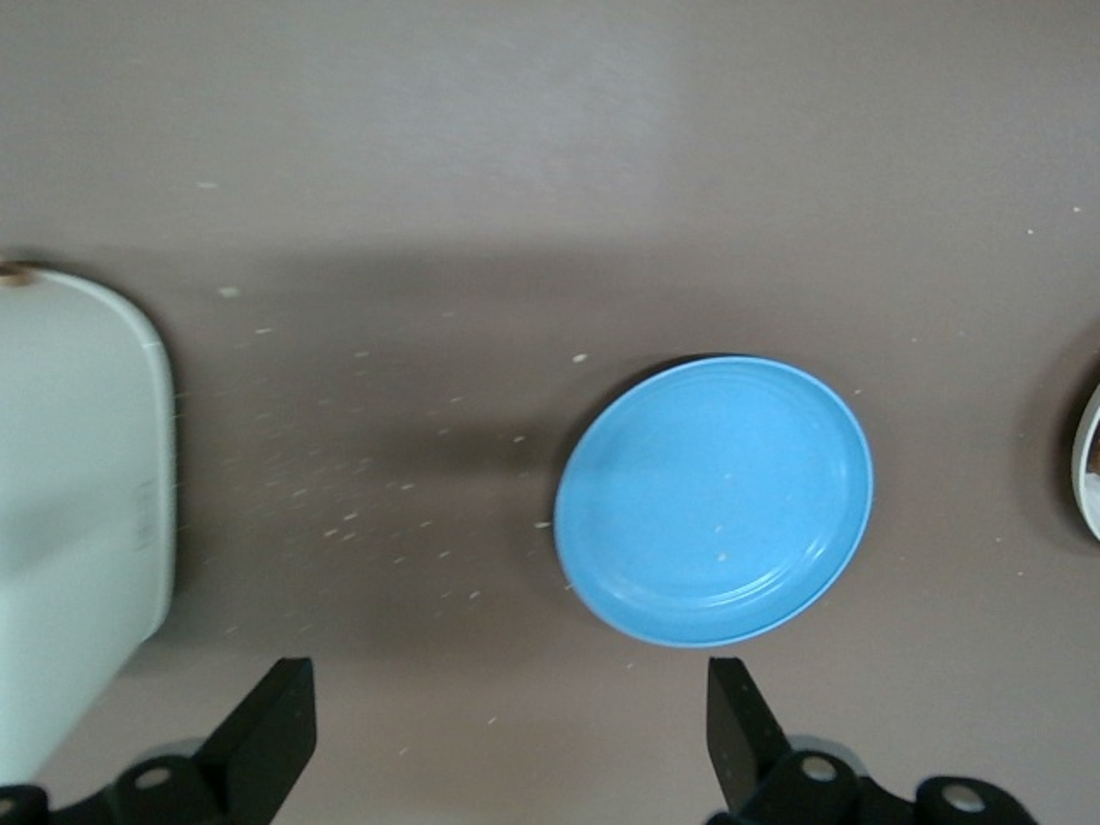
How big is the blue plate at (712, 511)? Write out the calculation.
Real size ~ 19.9 cm
Edges: (598, 616), (827, 387)
Size in the image = sqrt((827 - 598)**2 + (616 - 387)**2) = 324 px
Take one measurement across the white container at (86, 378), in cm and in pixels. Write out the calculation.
Real size ~ 21.4 cm
Edges: (87, 282), (87, 707)
Size in the image = 707 - 282 = 425 px
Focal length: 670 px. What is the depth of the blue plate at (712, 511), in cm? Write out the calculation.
Depth = focal length * real size / size in the image = 670 * 19.9 / 324 = 41.2 cm
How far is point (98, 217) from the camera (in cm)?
34.3
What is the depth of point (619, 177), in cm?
36.1
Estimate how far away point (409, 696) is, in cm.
46.5
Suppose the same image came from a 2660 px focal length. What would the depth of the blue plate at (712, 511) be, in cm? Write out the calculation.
Depth = focal length * real size / size in the image = 2660 * 19.9 / 324 = 163.4 cm
